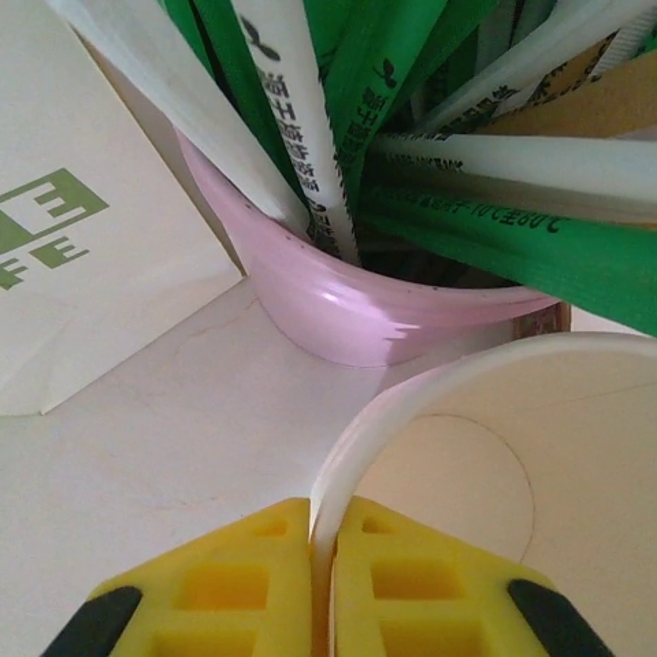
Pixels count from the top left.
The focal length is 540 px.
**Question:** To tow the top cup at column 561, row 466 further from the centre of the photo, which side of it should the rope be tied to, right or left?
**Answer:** Right

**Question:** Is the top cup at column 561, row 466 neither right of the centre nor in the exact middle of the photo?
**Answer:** No

